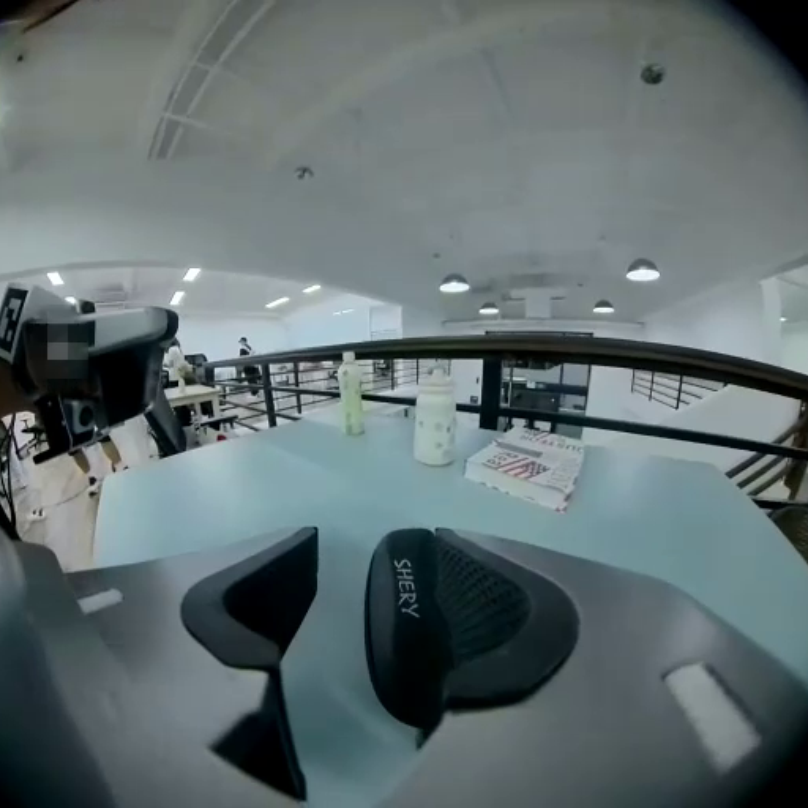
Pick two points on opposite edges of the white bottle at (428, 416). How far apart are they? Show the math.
True size ~ 7.6 cm
Opposite edges: (414, 416), (455, 416)
Size in the image = 455 - 414 = 41 px
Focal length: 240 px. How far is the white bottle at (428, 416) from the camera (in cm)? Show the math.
Distance = focal length * true size / size in the image = 240 * 7.6 / 41 = 44.5 cm
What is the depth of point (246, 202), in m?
2.231
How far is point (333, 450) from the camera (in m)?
0.546
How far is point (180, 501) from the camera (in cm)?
33.1
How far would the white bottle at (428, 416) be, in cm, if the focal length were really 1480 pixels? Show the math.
Distance = focal length * true size / size in the image = 1480 * 7.6 / 41 = 274.3 cm
